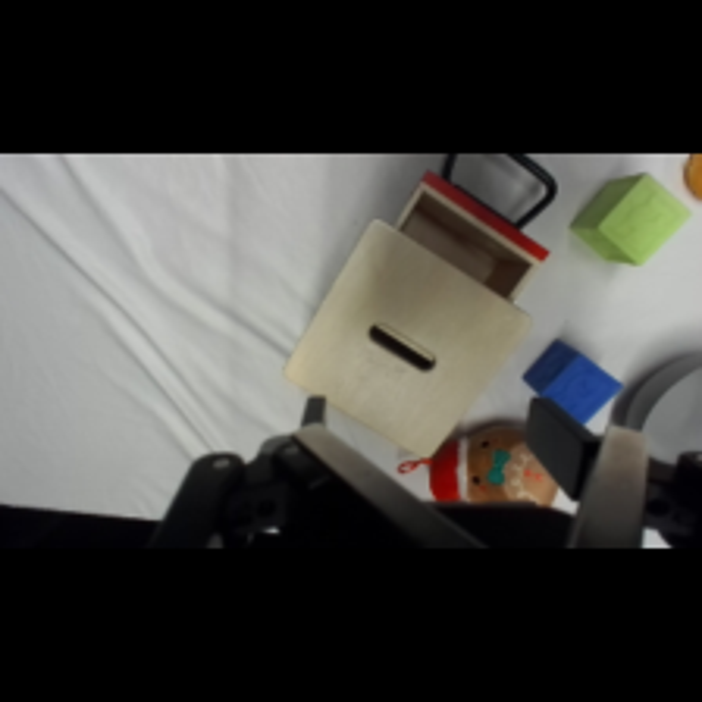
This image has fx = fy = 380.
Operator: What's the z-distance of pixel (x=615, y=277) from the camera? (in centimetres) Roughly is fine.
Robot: Depth: 39 cm.
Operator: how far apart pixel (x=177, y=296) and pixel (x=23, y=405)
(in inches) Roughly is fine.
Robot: About 11 in apart.
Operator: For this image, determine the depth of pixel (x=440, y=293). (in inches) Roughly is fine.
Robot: It's about 12 in away.
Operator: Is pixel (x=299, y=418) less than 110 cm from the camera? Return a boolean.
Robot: True
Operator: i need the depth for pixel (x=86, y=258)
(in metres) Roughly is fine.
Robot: It's about 0.43 m away.
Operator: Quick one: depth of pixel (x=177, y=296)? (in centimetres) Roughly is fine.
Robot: I'd estimate 43 cm.
